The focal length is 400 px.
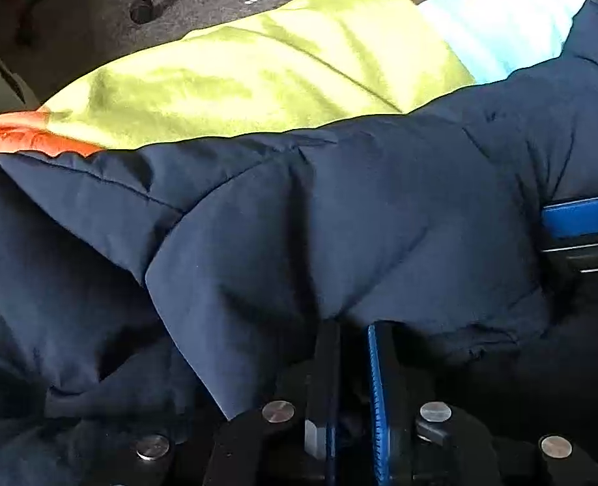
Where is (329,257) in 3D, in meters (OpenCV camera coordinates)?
(0.010, 0.004, 0.124)

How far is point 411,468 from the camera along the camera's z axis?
0.209ft

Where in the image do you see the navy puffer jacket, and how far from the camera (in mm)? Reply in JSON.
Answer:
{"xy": [314, 211], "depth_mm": 126}

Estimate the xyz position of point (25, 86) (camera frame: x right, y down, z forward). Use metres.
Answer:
(-0.541, -0.292, 0.597)

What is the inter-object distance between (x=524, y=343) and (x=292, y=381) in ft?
0.278

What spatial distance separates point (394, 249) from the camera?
4.82 inches

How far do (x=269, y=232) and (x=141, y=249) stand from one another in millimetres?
44

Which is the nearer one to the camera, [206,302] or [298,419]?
[298,419]

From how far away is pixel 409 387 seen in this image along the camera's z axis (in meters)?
0.085

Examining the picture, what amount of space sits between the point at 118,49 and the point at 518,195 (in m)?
0.920

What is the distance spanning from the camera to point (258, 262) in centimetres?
11.9

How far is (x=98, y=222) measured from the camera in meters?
0.127

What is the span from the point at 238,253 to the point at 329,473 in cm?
7.1

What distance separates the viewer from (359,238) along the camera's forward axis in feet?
0.405

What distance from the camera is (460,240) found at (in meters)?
0.121

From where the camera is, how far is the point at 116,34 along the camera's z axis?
79.3cm

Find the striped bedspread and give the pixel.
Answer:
(262, 81)
